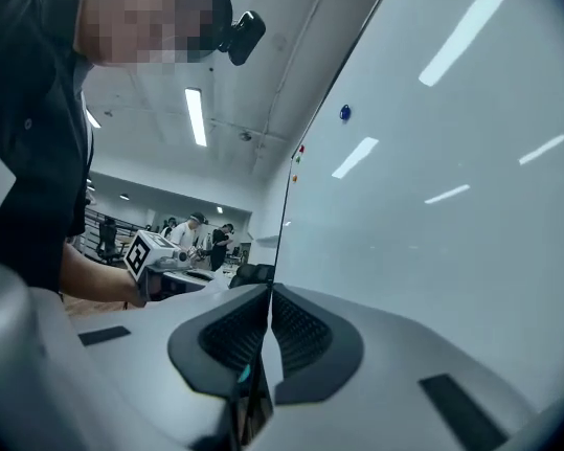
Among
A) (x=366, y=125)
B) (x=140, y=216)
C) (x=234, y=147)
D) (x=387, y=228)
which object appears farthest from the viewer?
(x=140, y=216)

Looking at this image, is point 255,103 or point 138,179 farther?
point 138,179

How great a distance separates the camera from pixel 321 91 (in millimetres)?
1519

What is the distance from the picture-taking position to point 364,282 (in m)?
0.175

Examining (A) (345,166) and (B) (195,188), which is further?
(B) (195,188)

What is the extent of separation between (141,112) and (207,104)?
1695 millimetres

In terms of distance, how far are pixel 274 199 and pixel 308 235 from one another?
250.7 centimetres

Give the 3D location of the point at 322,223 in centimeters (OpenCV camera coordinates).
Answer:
(8.2, -0.4, 31.3)

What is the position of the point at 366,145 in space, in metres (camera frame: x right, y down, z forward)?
(0.123, -0.111, 0.195)

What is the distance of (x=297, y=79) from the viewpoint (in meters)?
1.407

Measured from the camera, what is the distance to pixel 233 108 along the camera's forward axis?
6.539 feet

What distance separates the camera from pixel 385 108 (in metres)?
0.153

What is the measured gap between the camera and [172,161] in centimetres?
324.6

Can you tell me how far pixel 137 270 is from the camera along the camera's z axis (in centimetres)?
19.0

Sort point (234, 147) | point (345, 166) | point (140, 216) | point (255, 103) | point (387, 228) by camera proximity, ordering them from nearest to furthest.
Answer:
1. point (387, 228)
2. point (345, 166)
3. point (255, 103)
4. point (234, 147)
5. point (140, 216)

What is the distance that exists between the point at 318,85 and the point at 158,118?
308.9cm

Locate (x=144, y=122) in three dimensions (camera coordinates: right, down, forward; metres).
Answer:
(-2.999, -2.172, 2.315)

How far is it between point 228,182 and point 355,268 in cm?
396.4

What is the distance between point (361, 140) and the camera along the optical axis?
207mm

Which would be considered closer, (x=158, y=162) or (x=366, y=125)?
(x=366, y=125)

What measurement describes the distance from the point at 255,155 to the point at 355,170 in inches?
130.08

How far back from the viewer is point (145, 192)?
3663mm

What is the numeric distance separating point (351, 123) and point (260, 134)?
269.6cm
